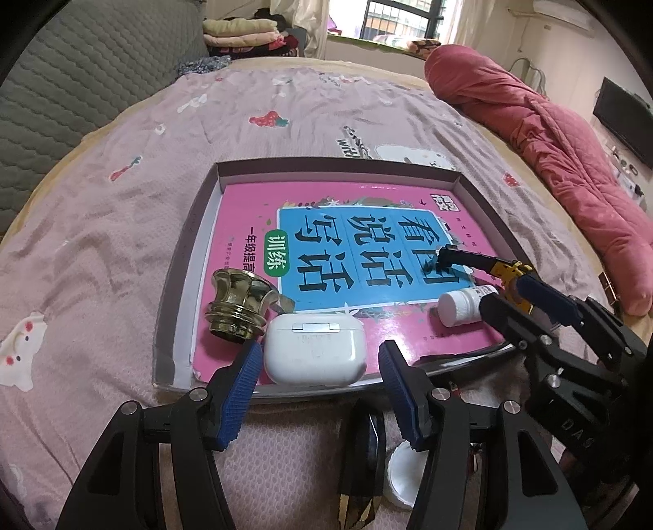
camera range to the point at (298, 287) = 182 mm
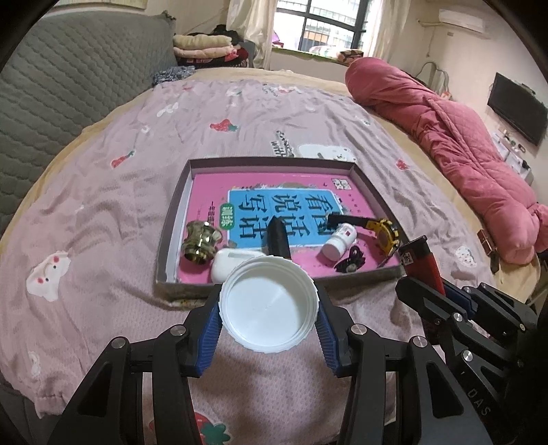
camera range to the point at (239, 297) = 109 mm
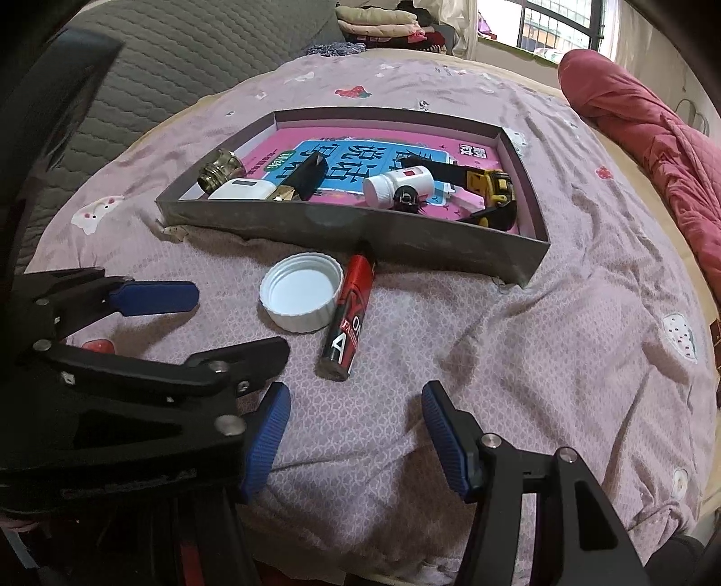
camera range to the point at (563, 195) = 229 mm
